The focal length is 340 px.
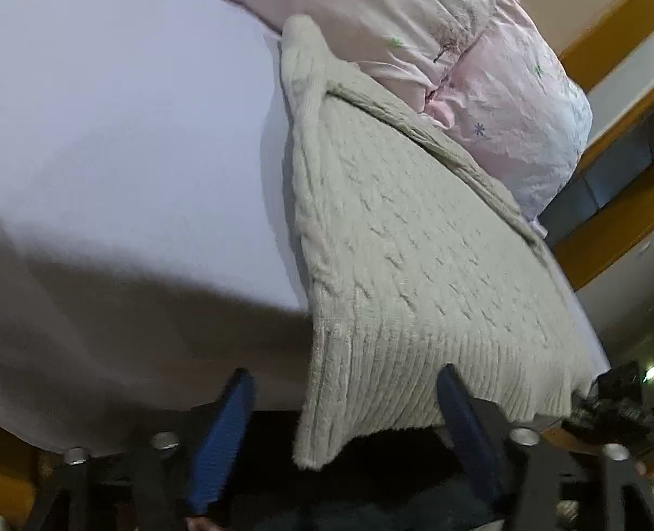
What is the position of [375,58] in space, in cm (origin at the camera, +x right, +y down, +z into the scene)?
(7.1, -32.9, 45.5)

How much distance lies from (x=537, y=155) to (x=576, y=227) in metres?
1.36

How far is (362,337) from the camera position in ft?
0.37

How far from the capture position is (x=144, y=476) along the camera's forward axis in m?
0.06

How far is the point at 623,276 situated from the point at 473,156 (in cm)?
171.2

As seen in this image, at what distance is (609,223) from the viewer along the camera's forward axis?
1.40 m

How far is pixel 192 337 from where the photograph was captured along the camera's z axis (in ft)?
0.35

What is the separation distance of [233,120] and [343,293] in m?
0.12

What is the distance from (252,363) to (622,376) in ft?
1.63

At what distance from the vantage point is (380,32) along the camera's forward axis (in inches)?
16.66

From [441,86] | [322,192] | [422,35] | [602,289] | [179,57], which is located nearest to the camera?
[322,192]

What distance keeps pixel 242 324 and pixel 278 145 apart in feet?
0.36

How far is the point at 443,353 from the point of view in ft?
0.44

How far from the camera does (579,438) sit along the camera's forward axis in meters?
0.33

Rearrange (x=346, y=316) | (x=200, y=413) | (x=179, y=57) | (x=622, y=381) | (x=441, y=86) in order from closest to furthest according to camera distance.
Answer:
(x=200, y=413) < (x=346, y=316) < (x=179, y=57) < (x=622, y=381) < (x=441, y=86)

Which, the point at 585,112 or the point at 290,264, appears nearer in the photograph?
the point at 290,264

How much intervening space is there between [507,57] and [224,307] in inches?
29.15

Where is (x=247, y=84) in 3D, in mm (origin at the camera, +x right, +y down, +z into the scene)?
(-58, -130, 211)

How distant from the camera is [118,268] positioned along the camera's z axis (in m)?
0.09

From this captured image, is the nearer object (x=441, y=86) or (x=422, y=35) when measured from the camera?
(x=422, y=35)

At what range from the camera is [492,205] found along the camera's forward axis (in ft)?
1.25

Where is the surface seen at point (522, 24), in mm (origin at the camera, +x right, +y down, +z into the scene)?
(428, -561, 514)

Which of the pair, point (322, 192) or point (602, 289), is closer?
point (322, 192)
